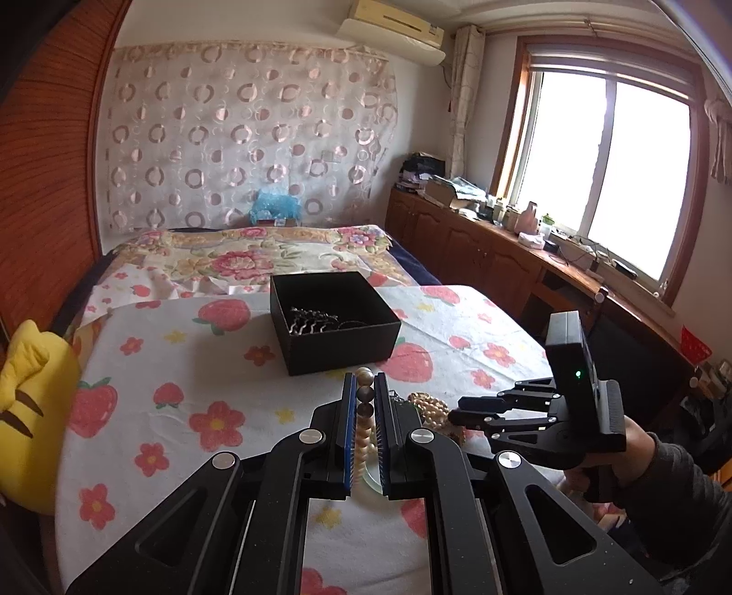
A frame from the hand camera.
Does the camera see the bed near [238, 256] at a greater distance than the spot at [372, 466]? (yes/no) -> yes
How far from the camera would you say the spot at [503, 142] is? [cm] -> Depth: 162.0 centimeters.
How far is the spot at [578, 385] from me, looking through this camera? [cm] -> Depth: 15.2 centimeters.
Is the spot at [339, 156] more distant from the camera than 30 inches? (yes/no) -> yes
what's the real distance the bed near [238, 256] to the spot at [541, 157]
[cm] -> Somewhere around 207.0 centimeters.
